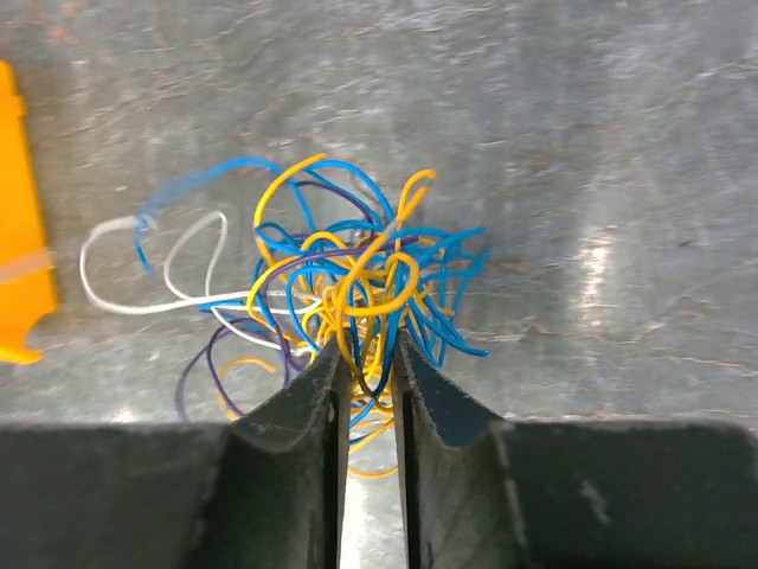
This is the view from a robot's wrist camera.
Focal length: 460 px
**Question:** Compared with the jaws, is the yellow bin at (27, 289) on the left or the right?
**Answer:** Left

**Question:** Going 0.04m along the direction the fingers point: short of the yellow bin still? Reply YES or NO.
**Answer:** YES

